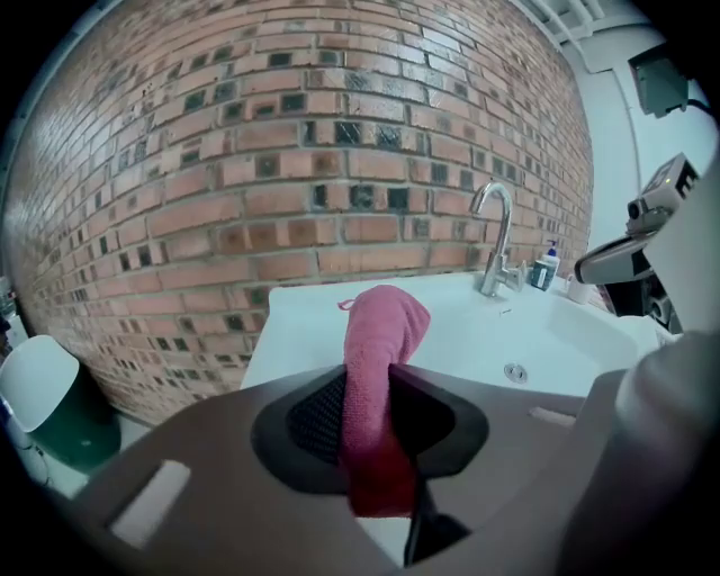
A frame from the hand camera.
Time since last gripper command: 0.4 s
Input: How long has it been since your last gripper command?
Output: It has been 0.4 seconds since my last gripper command.
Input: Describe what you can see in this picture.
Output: A wrist or gripper camera view shows a cloth in front of a white sink with a metal faucet, against a brick wall, with a bin on the left and some equipment on the right.
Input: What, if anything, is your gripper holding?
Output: It is holding a pink cloth.
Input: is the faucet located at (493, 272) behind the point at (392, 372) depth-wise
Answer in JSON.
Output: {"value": true}
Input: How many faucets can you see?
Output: Just one.
